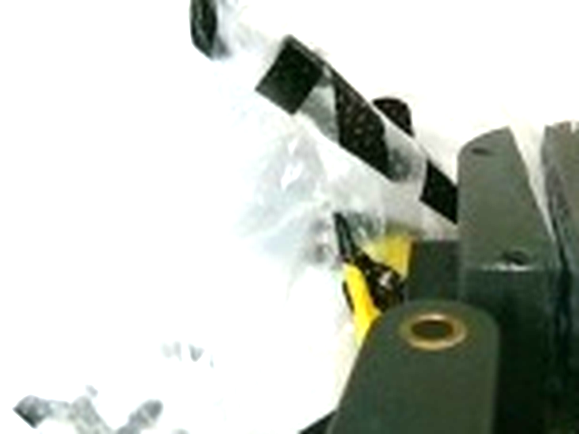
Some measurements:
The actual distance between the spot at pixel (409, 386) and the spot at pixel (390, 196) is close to 4 centimetres.
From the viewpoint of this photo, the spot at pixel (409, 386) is 6 centimetres away.
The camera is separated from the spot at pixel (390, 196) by 10 centimetres.
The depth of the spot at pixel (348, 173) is 10 centimetres.
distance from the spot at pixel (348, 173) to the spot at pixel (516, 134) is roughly 2 centimetres
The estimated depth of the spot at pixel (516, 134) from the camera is 10 centimetres.
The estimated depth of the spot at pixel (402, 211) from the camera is 9 centimetres.
